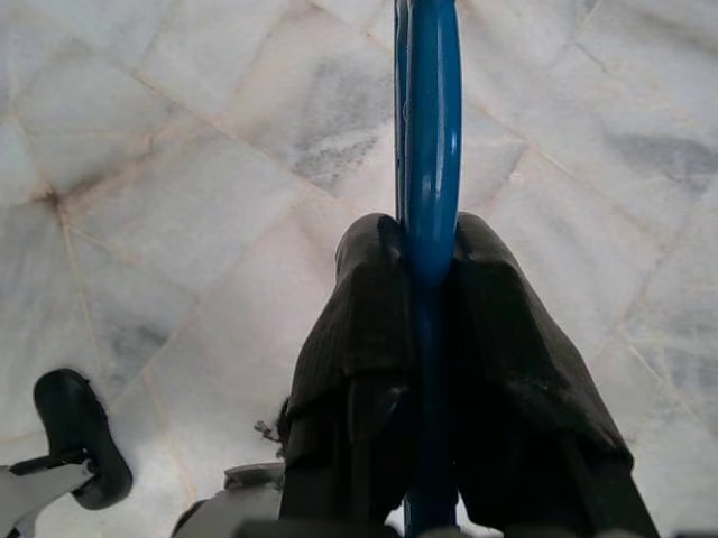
the spot at (688, 340) distance to camera (meters): 0.743
nearer of the spot at (15, 388) and the spot at (660, 138): spot at (15, 388)
the spot at (632, 147) camera distance (meters): 0.746
the spot at (410, 161) depth estimate (meters): 0.071
viewer distance to the spot at (237, 248) (meters): 0.663
camera-to-spot at (252, 272) distance (meters): 0.662
the spot at (252, 272) → the spot at (688, 340) length (meters): 0.708
